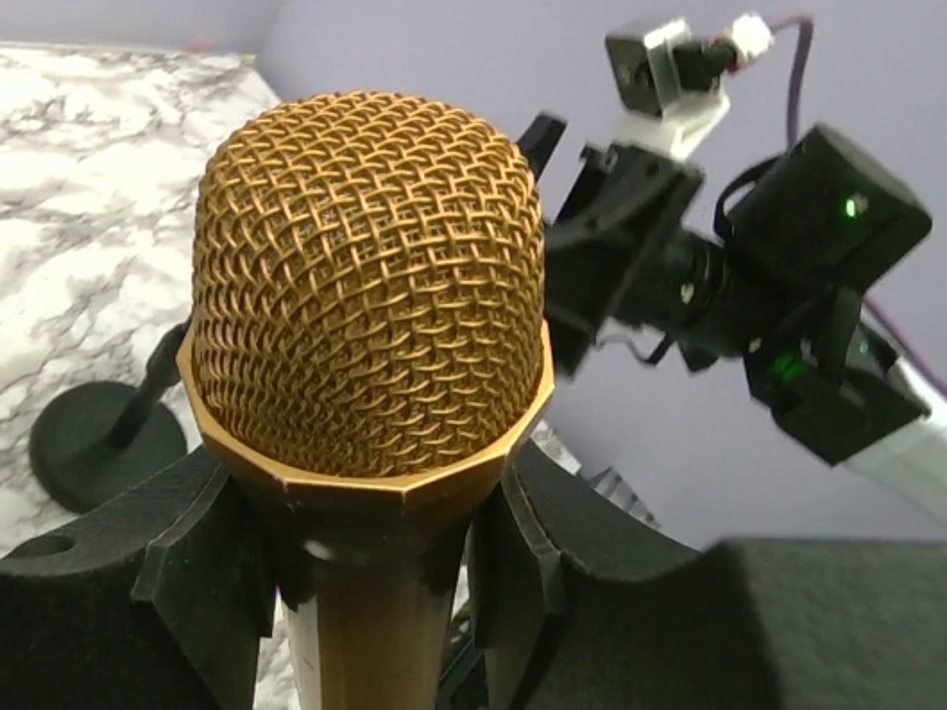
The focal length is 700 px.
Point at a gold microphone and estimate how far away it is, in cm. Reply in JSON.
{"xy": [369, 374], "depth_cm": 7.6}
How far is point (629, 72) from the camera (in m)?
0.33
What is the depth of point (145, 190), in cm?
69.7
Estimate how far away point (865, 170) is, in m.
0.30
